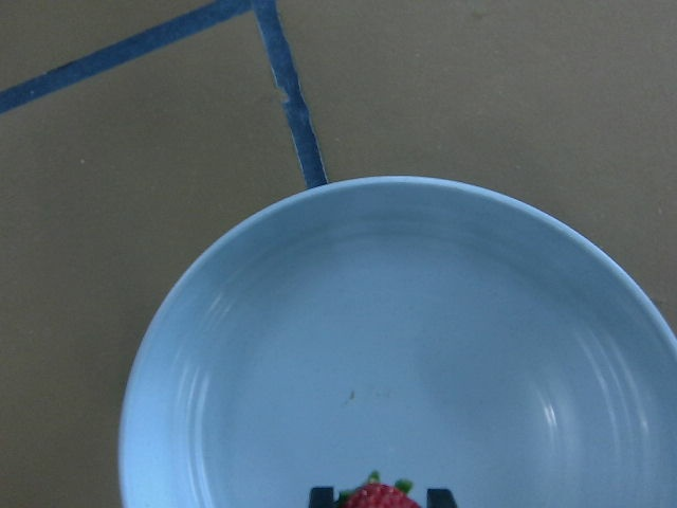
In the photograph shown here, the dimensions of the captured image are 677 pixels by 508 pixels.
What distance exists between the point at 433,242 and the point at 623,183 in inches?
2.80

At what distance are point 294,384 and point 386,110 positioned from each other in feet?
0.371

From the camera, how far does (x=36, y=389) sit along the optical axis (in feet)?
0.710

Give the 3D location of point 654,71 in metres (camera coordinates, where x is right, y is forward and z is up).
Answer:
(0.113, 0.175, 0.065)

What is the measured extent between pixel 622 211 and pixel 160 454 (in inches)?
7.64

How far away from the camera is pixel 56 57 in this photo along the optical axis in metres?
0.217

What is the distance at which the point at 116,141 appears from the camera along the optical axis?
0.694 ft

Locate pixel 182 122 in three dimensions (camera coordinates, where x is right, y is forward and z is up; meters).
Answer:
(-0.066, 0.207, 0.055)

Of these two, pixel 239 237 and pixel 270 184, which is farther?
pixel 270 184

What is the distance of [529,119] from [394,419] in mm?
124

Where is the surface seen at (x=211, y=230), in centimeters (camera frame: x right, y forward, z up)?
(-5.4, 20.4, 0.9)

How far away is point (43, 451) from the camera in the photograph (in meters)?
0.215

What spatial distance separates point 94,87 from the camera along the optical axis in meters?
0.214

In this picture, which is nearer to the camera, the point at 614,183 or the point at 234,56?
the point at 614,183

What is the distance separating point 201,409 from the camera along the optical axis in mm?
193

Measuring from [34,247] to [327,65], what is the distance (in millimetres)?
152

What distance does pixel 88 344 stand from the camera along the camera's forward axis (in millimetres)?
212

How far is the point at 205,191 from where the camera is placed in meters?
0.204

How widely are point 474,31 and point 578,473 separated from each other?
0.167 meters

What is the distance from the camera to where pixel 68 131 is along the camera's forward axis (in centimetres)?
21.6
